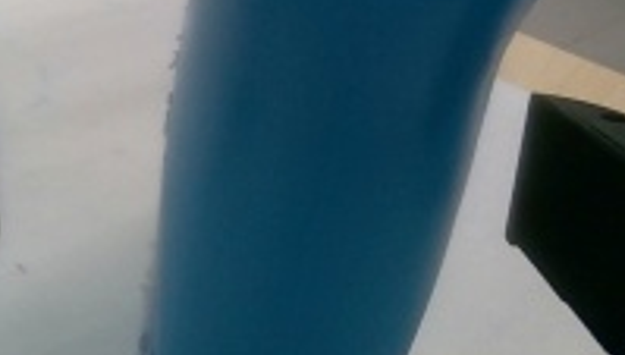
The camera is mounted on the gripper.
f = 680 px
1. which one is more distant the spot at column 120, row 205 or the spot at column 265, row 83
the spot at column 120, row 205
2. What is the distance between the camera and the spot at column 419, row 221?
0.097 m
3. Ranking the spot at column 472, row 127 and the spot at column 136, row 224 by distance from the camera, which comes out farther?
the spot at column 136, row 224
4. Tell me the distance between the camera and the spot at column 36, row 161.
0.248 m
